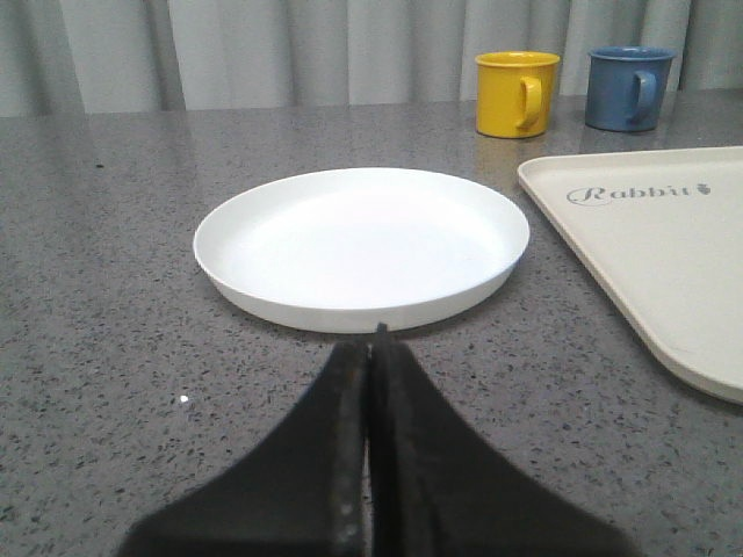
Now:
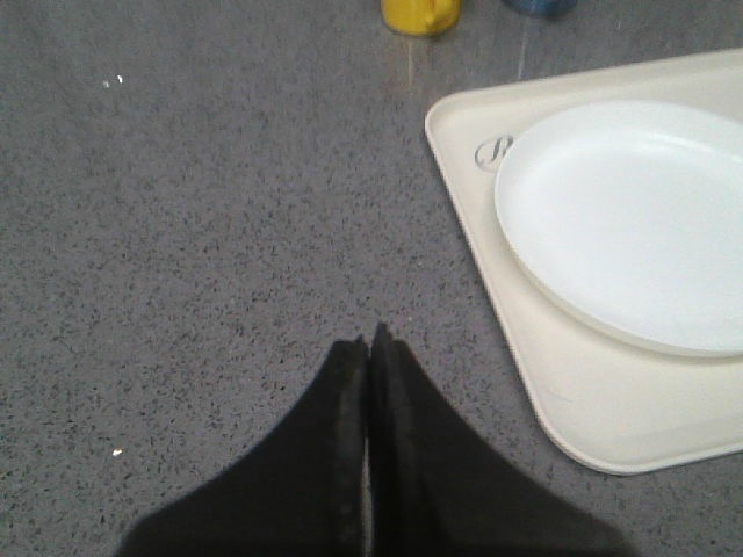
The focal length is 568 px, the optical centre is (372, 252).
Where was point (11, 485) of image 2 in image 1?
[88, 366]
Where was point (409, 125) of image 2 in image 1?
[501, 181]
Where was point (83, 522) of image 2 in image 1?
[153, 396]
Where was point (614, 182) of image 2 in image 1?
[715, 215]
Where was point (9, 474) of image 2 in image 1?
[89, 358]
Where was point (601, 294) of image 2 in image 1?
[715, 280]
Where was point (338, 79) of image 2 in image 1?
[435, 157]
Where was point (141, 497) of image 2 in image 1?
[217, 383]
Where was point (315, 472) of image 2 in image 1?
on the gripper
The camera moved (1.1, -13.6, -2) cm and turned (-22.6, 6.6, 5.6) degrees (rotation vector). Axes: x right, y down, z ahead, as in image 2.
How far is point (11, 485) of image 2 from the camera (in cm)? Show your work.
Match in image 1: (88, 366)
Lens distortion: small
Without the rotation = (88, 366) rotated by (22.6, -6.6, -5.6) degrees = (6, 172)
Disparity in y = 172 - 485 = -313 px
Pixels from centre = 172 - 252 = -80 px
Depth = (focal length * move down - pixels from centre * move ahead) / disparity = (568 * (-13.6) - (-80) * (-2)) / (-313) = (-7724.8 - 160) / (-313) = -7884.8 / (-313) = 25.2 cm
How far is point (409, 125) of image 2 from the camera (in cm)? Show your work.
Match in image 1: (501, 181)
Lens distortion: small
Without the rotation = (501, 181) rotated by (22.6, -6.6, -5.6) degrees = (426, -79)
Disparity in y = -79 - 125 = -204 px
Pixels from centre = -79 - 252 = -331 px
Depth = (focal length * move down - pixels from centre * move ahead) / disparity = (568 * (-13.6) - (-331) * (-2)) / (-204) = (-7724.8 - 662) / (-204) = -8386.8 / (-204) = 41.1 cm
